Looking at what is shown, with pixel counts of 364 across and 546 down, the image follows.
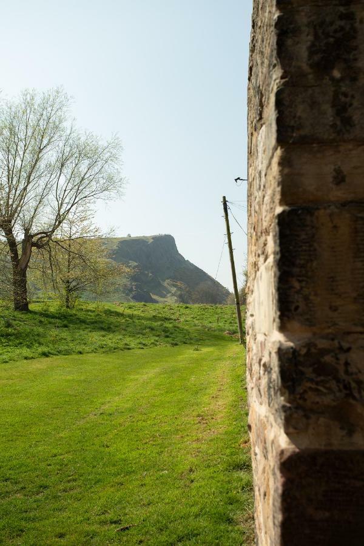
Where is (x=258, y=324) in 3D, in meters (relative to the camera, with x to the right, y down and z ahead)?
(0.39, 0.26, 2.07)

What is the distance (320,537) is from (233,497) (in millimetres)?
3430

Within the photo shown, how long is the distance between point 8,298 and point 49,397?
8091 millimetres

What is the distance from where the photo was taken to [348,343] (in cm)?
136

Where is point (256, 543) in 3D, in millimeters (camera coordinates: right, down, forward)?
(471, 1716, 2555)

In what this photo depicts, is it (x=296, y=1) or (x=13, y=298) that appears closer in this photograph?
(x=296, y=1)

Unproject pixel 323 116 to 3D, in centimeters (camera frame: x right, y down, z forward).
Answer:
(51, -57, 146)

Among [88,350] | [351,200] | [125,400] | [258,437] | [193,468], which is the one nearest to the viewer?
[351,200]

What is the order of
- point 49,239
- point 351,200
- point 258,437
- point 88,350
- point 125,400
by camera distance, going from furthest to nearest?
point 49,239 > point 88,350 > point 125,400 > point 258,437 > point 351,200

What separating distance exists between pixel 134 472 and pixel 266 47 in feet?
17.2

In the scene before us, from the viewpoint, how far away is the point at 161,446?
6.21 m

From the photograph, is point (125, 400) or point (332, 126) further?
point (125, 400)

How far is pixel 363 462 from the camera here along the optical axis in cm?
130

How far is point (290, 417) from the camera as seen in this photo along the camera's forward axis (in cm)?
136

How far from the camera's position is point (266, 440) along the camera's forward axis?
169 centimetres

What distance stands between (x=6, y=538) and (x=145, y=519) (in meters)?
1.39

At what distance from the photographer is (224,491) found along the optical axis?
14.8 ft

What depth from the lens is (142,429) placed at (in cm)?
709

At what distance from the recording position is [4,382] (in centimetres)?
1059

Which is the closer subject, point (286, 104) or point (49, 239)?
point (286, 104)

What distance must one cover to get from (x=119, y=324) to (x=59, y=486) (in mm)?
16880

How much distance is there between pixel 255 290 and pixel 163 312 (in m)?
26.2

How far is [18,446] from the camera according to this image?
6473 mm
